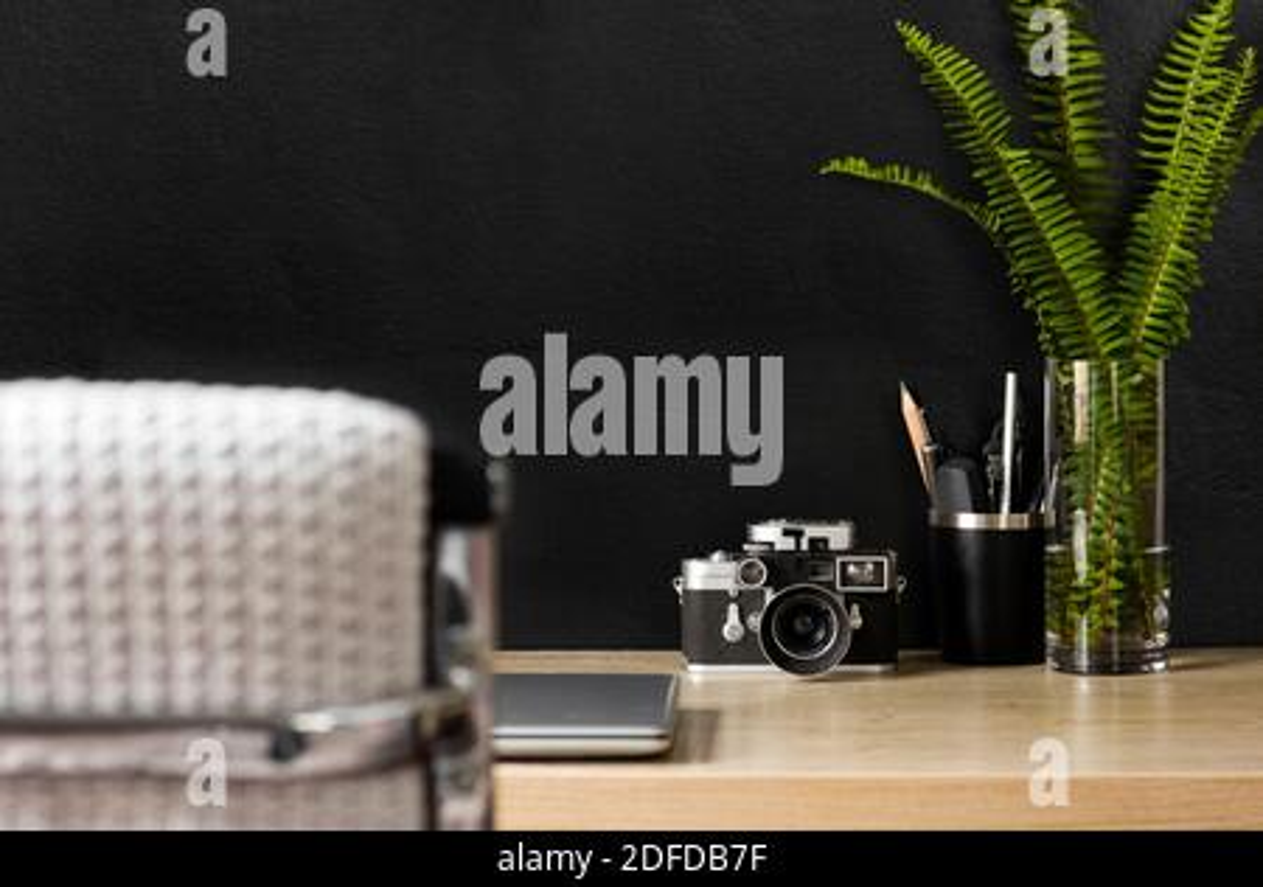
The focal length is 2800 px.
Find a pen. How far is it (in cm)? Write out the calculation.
Location: (1008, 447)
Edge pixels: (1006, 512), (1011, 374)
Size in the image = √((1011 − 1006)² + (512 − 374)²) = 138 px
Real size ≈ 8.9 cm
Depth = focal length × real size ÷ size in the image = 2800 × 8.9 ÷ 138 = 180.6 cm
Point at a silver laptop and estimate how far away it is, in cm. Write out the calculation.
Location: (585, 714)
Edge pixels: (498, 717), (675, 714)
Size in the image = √((675 − 498)² + (717 − 714)²) = 177 px
Real size ≈ 9.9 cm
Depth = focal length × real size ÷ size in the image = 2800 × 9.9 ÷ 177 = 156.6 cm
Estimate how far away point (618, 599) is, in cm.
188.4
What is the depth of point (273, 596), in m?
1.072
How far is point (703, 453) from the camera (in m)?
1.878
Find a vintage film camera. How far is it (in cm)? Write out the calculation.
Location: (792, 602)
Edge pixels: (680, 607), (899, 593)
Size in the image = √((899 − 680)² + (607 − 593)²) = 219 px
Real size ≈ 13.8 cm
Depth = focal length × real size ÷ size in the image = 2800 × 13.8 ÷ 219 = 176.4 cm
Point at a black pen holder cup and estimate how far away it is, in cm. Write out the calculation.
Location: (989, 585)
Edge pixels: (980, 515), (1000, 663)
Size in the image = √((1000 − 980)² + (663 − 515)²) = 149 px
Real size ≈ 9.6 cm
Depth = focal length × real size ÷ size in the image = 2800 × 9.6 ÷ 149 = 180.4 cm
